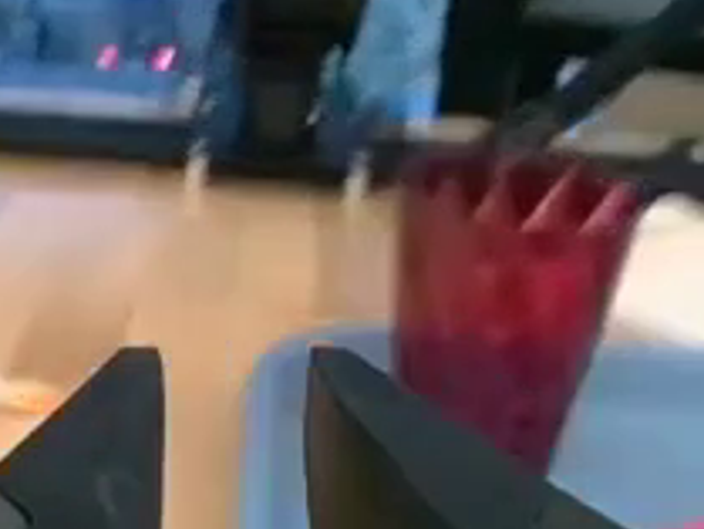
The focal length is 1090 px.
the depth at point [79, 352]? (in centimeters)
Roughly 50.4 centimeters.
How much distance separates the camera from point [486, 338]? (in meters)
About 0.414 meters.
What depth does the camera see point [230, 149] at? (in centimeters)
73.8 centimeters or so.
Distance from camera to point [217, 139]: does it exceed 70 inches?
No
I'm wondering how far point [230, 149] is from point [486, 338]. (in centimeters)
I'd say 36.4 centimeters.
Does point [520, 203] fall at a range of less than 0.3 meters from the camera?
No
